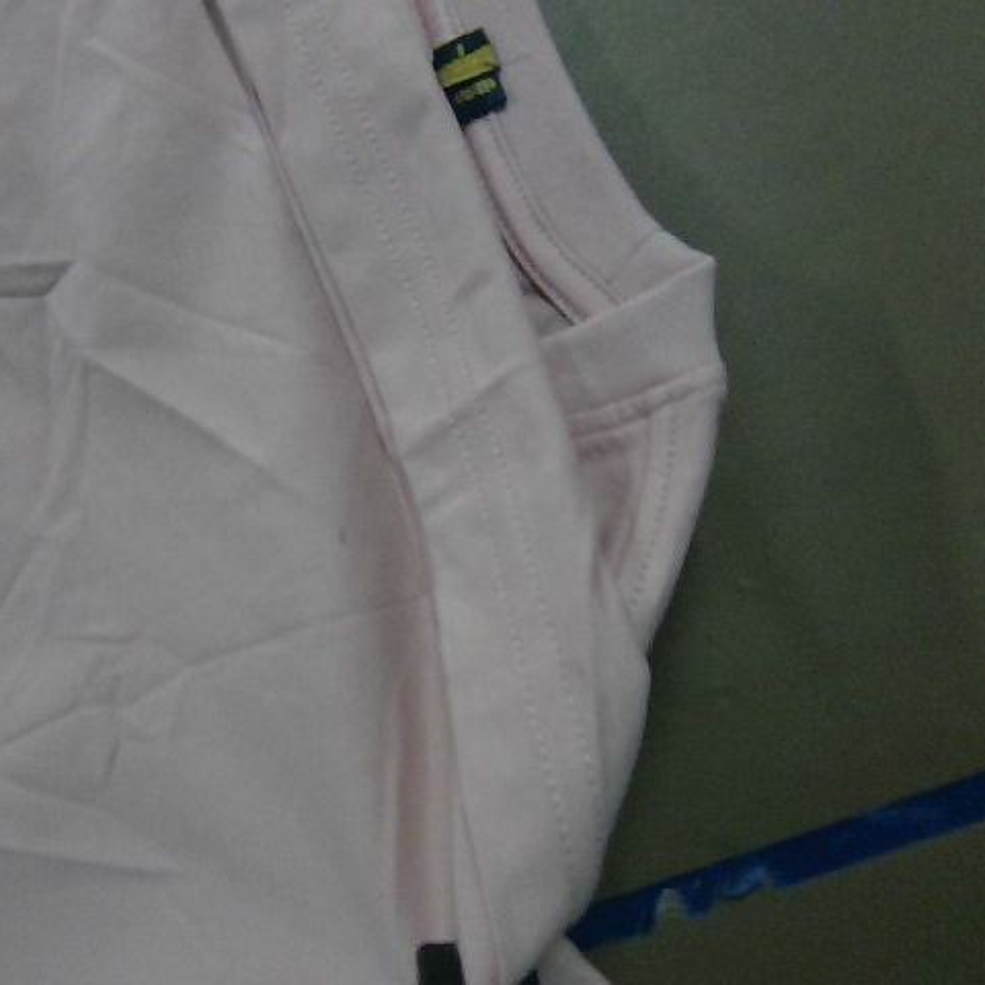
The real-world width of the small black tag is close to 1.2 centimetres.
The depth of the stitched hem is 18.3 centimetres.
